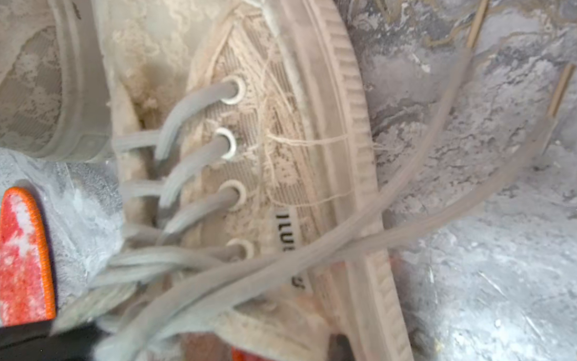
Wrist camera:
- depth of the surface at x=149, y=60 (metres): 0.144
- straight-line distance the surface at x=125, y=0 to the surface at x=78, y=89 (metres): 0.069
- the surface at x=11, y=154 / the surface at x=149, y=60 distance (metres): 0.248
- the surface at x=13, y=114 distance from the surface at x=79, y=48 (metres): 0.042
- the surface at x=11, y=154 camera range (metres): 0.321
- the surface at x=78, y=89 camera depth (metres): 0.191
